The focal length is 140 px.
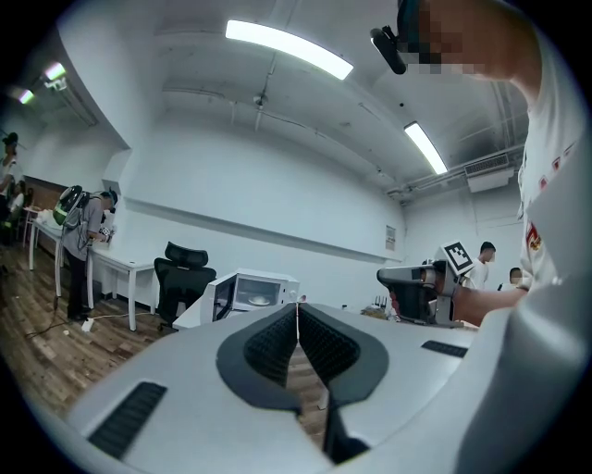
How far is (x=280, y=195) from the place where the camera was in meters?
2.002

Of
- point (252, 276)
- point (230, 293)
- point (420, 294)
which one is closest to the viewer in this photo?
point (420, 294)

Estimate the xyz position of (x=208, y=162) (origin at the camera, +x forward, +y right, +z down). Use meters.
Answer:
(1.651, -1.232, -1.048)

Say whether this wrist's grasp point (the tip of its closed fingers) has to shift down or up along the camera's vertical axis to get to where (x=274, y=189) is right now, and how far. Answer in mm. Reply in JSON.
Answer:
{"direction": "up", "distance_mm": 747}

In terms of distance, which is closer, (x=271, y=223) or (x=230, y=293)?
(x=230, y=293)

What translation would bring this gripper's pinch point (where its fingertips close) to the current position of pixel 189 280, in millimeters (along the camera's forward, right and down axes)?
(803, -844, 296)

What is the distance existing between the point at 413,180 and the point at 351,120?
176.6 centimetres

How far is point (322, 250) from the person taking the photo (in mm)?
2355

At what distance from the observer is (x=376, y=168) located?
2.232m

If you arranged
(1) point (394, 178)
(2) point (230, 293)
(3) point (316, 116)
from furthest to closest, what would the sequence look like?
(1) point (394, 178) → (3) point (316, 116) → (2) point (230, 293)

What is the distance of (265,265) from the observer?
1.969 metres

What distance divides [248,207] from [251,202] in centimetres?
8.9

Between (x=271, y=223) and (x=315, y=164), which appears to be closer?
(x=271, y=223)

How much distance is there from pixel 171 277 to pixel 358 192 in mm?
3076

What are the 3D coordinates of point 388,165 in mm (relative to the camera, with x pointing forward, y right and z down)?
(2391, 1897, -1471)

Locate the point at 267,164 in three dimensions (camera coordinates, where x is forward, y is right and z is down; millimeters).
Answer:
(1972, -429, -1104)

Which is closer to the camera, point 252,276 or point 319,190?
point 252,276

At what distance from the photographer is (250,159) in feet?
6.160

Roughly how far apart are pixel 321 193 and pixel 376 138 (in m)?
1.382

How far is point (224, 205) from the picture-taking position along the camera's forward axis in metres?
1.701

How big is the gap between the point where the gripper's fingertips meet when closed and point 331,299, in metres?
2.528

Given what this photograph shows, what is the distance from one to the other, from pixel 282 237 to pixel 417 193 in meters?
3.367

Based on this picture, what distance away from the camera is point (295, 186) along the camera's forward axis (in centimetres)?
210.7

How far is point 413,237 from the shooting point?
286.3cm

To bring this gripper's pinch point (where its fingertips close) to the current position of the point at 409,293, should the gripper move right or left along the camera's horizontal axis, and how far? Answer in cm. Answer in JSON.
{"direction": "right", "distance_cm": 20.6}

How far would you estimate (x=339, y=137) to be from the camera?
6.535 ft

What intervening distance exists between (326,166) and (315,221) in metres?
1.116
